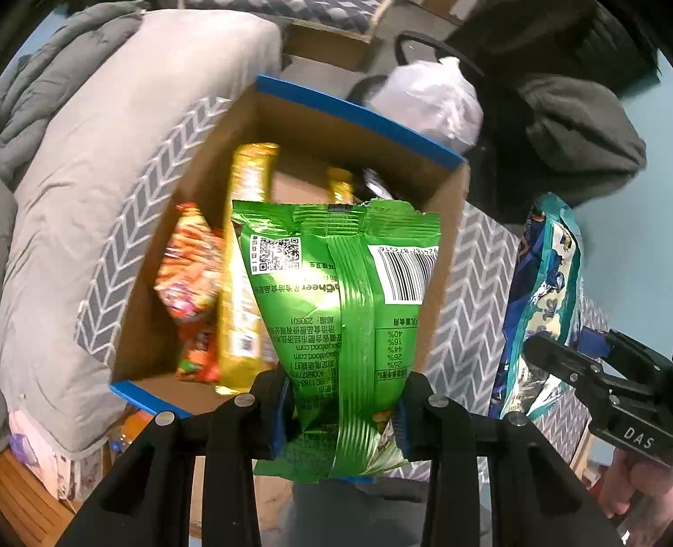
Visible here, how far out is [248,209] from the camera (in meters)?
0.07

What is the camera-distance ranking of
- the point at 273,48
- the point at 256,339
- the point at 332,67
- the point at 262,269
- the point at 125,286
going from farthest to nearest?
the point at 332,67 → the point at 273,48 → the point at 125,286 → the point at 256,339 → the point at 262,269

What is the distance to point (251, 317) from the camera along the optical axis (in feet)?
0.53

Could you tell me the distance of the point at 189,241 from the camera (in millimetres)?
161

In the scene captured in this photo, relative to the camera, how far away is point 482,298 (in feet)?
0.99

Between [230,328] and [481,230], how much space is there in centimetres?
31.5

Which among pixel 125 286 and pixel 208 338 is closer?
pixel 208 338

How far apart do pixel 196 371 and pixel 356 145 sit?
0.26 metres

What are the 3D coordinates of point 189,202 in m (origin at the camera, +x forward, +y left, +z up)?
(0.176, 0.109, 0.053)

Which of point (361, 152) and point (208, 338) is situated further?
point (361, 152)

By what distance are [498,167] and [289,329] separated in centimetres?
71.2

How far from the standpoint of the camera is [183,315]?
150 mm

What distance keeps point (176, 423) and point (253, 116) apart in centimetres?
24.7

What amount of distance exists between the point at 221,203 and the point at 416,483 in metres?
0.39

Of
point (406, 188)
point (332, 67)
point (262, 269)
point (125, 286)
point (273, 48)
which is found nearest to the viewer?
point (262, 269)

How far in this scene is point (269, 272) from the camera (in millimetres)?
72

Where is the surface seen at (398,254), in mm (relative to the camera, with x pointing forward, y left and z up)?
(80, -19, 6)

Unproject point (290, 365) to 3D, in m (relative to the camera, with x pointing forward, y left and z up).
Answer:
(0.080, 0.014, -0.028)

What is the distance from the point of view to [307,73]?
1.09 metres

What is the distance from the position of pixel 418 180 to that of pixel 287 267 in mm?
247

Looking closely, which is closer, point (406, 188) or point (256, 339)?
point (256, 339)

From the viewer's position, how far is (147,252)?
5.72 inches

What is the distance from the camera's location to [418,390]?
0.08m
